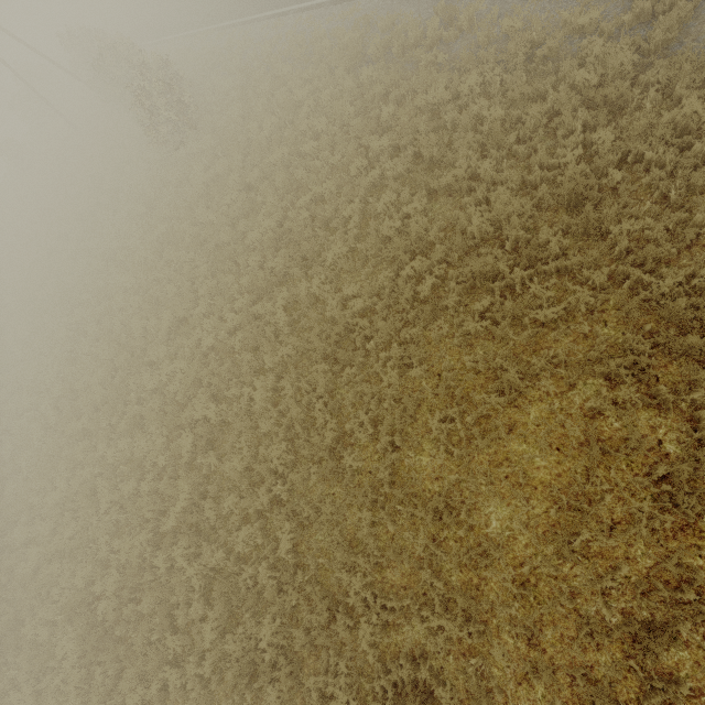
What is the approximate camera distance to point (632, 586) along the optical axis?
16.4ft

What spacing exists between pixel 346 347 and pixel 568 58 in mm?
8361

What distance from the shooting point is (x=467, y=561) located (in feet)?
18.9

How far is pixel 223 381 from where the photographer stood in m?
10.2

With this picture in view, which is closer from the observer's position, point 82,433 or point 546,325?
point 546,325

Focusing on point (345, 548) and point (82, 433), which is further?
point (82, 433)

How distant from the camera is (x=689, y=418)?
532cm

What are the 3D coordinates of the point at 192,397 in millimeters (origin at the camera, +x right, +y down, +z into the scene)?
(-4810, 1339, 10578)

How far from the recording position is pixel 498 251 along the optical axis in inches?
292

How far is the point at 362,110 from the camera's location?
11.6 metres

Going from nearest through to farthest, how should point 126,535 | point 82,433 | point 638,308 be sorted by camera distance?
1. point 638,308
2. point 126,535
3. point 82,433

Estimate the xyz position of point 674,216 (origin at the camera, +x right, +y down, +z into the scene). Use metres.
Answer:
(5.61, -2.37, 6.14)

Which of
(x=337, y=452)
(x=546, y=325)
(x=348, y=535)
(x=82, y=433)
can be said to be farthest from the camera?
(x=82, y=433)

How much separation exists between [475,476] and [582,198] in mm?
5976

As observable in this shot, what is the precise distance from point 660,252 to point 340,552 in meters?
7.70

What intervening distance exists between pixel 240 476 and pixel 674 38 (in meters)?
13.6

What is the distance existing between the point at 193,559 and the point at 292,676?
3552 mm

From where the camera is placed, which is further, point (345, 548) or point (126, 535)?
point (126, 535)

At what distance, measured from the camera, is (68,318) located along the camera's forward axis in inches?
643

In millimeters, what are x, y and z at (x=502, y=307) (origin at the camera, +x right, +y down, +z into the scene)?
(2981, -884, 6988)

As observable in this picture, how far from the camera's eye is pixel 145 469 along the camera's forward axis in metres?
10.2

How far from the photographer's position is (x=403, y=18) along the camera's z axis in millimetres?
12148

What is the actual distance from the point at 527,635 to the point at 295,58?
783 inches
